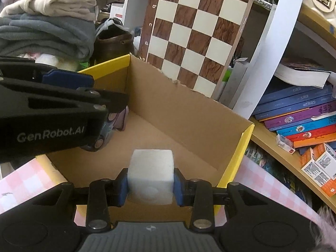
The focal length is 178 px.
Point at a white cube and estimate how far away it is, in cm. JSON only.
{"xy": [150, 176], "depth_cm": 12.1}
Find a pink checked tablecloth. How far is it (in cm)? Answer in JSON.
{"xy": [263, 186], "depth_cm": 29.6}
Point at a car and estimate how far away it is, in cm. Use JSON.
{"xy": [111, 126], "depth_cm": 16.6}
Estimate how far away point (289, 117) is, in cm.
32.1
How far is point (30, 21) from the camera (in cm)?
20.6
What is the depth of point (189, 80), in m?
0.26
